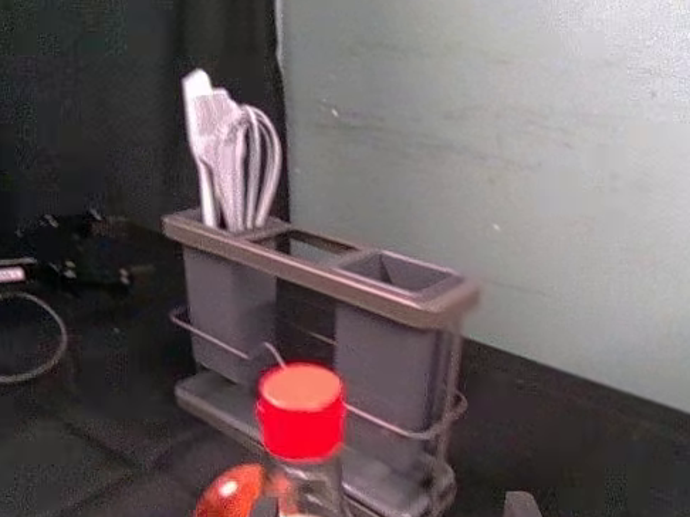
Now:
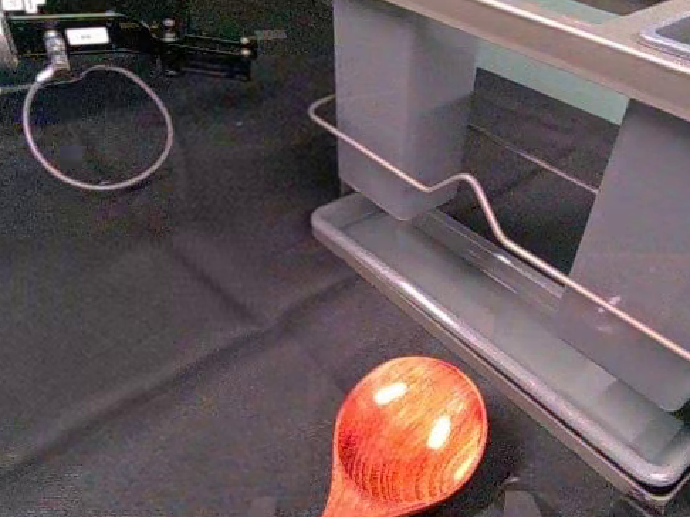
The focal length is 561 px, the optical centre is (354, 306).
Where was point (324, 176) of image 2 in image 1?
[183, 360]
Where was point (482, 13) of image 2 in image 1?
[261, 258]
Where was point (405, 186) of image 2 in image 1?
[235, 358]
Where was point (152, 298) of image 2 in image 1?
[49, 458]
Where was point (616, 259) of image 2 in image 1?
[352, 382]
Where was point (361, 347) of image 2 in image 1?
[213, 472]
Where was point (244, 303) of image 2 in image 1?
[124, 453]
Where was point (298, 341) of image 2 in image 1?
[166, 474]
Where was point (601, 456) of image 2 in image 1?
[374, 515]
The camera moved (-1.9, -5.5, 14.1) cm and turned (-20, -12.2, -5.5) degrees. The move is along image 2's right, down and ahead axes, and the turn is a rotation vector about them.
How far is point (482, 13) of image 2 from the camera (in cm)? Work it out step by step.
Match in image 1: (261, 258)
Lens distortion: small
Without the rotation = (261, 258) rotated by (20, 12.2, 5.5) degrees = (395, 43)
Parallax in x = 395 − 482 = -87 px
Pixels from centre = 395 − 354 = 41 px
Depth = (focal length × move right − pixels from centre × move ahead) ÷ parallax = (561 × (-1.9) − 41 × 14.1) ÷ (-87) = (-1065.9 − 578.1) ÷ (-87) = -1644 ÷ (-87) = 18.9 cm
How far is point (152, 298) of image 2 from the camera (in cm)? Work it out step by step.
Match in image 1: (49, 458)
Lens distortion: small
Without the rotation = (49, 458) rotated by (20, 12.2, 5.5) degrees = (193, 233)
Parallax in y = 233 − 298 = -65 px
Pixels from centre = 233 − 306 = -73 px
Depth = (focal length × move down − pixels from centre × move ahead) ÷ parallax = (561 × (-5.5) − (-73) × 14.1) ÷ (-65) = (-3085.5 − (-1029.3)) ÷ (-65) = -2056.2 ÷ (-65) = 31.6 cm
